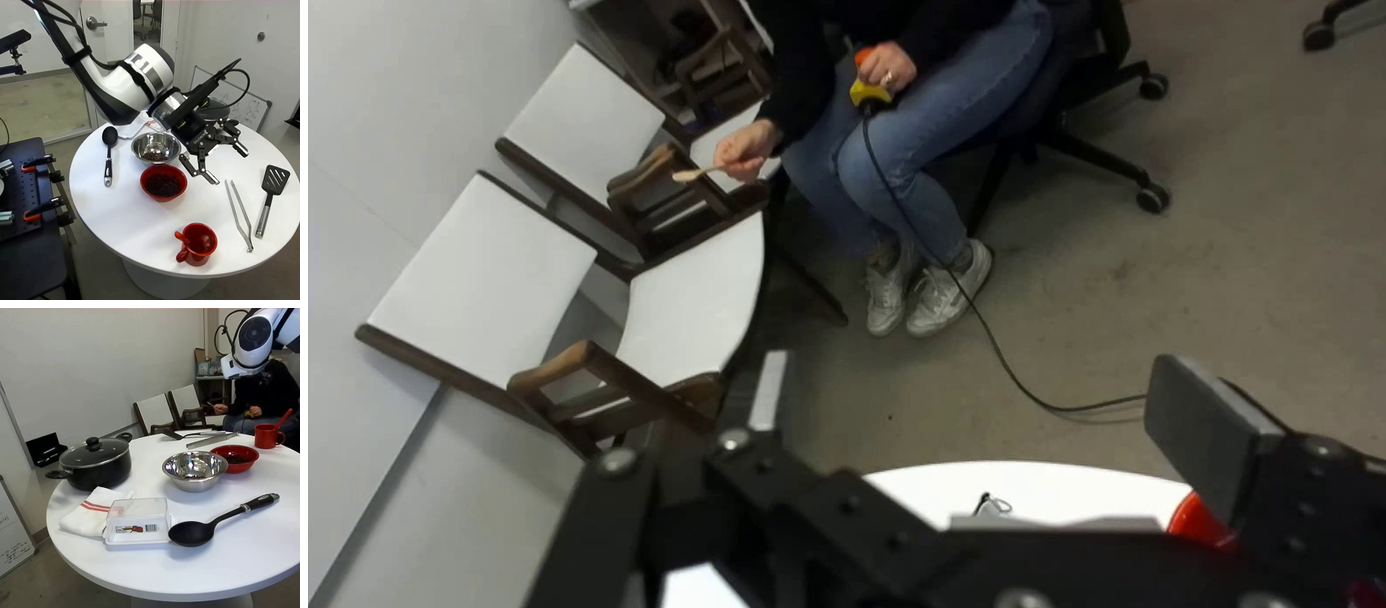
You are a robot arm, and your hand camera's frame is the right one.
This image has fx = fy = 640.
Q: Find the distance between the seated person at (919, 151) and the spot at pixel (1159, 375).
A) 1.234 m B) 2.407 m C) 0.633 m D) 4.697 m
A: A
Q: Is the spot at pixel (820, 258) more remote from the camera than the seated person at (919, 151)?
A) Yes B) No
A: A
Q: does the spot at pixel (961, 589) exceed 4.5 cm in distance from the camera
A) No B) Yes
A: B
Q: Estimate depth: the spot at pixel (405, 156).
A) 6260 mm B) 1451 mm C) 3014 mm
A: B
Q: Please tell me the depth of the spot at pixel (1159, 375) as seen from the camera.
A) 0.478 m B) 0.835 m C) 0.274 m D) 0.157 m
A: D
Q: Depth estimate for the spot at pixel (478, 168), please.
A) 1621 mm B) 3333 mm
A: A
